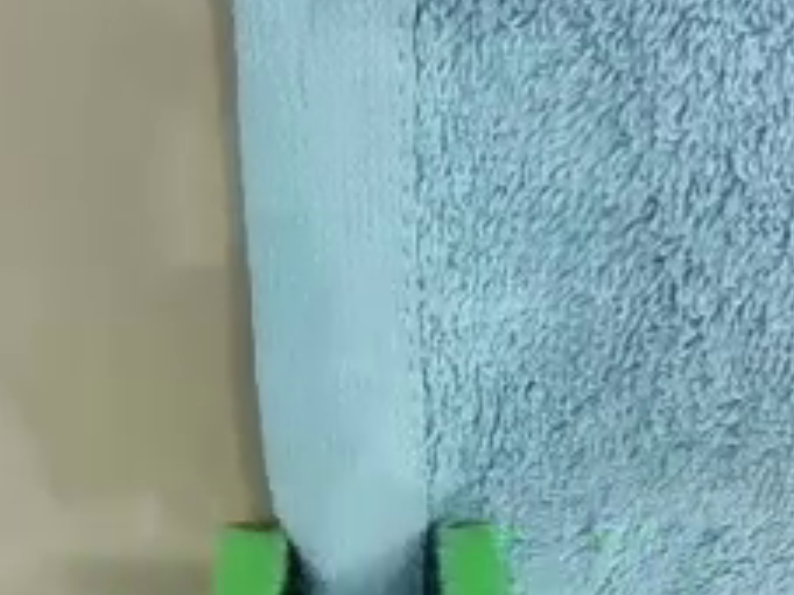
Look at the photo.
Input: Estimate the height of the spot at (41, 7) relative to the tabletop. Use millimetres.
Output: 0
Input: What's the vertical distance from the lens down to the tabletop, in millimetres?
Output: 128
